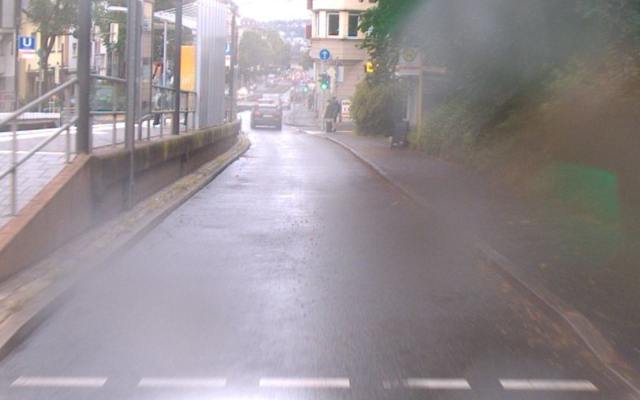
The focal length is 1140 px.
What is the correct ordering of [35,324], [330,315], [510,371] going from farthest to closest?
[330,315] → [35,324] → [510,371]

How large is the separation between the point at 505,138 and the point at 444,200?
34.6 feet

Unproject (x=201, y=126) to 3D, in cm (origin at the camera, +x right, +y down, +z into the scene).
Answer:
(-292, -172, 2807)

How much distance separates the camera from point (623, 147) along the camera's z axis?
60.8ft

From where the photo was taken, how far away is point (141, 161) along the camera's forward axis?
16.1 m

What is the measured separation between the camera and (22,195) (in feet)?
35.0

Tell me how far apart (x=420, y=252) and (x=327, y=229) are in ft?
7.07

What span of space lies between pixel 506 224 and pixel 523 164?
7.48m

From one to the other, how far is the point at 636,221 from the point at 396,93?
41.7m

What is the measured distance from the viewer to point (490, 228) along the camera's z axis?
1372 cm

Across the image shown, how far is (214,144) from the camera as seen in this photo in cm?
3237

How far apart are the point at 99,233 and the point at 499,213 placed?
581 cm

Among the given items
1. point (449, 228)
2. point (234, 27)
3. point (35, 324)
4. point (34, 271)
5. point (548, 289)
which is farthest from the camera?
point (234, 27)

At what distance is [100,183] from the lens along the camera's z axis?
13113 mm

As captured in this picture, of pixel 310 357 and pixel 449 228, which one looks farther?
pixel 449 228

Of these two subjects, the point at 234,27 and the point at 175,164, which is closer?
the point at 175,164

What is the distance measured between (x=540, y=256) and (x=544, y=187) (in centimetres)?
844

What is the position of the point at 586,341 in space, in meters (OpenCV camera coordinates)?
(1.77, 0.89, 7.60)

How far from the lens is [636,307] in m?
8.39

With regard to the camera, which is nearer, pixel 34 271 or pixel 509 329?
pixel 509 329

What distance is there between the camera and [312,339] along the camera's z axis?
25.5 ft

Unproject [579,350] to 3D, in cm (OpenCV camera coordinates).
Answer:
(169, 93, 747)

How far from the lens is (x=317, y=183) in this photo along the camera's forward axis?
23.3 meters
